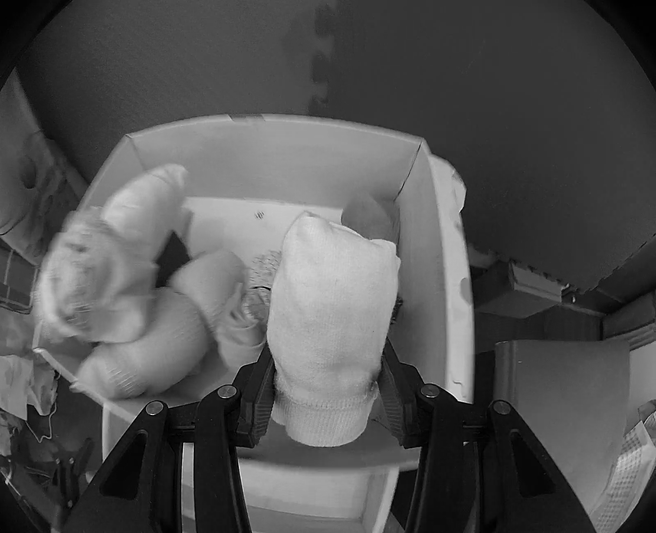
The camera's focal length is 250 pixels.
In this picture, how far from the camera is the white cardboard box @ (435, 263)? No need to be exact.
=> 15 cm
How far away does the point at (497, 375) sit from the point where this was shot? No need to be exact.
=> 22 cm
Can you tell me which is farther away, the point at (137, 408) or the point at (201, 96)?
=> the point at (201, 96)
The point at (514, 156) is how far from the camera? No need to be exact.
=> 30 cm
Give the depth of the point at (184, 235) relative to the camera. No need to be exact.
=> 25 cm
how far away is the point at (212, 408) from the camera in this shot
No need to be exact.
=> 7 cm
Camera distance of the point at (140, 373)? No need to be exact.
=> 12 cm
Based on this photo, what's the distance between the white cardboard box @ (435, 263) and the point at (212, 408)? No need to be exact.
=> 14 cm
